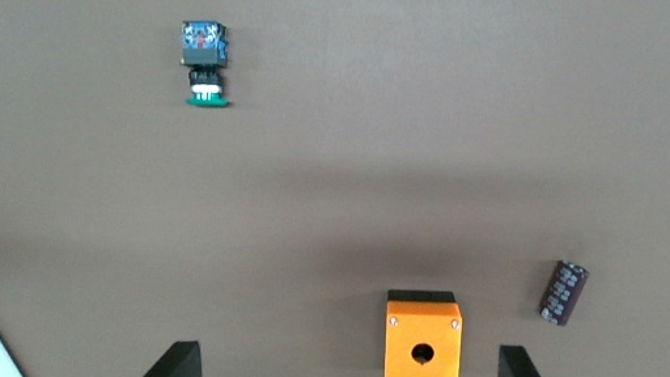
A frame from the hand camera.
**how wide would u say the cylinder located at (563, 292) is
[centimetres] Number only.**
3.2

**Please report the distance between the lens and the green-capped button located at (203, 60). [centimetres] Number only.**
47.7

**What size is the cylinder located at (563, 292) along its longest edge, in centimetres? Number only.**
6.7

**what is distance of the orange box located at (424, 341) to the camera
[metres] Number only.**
0.489

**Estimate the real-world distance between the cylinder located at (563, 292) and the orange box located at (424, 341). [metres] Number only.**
0.153

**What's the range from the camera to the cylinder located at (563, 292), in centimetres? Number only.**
51.9

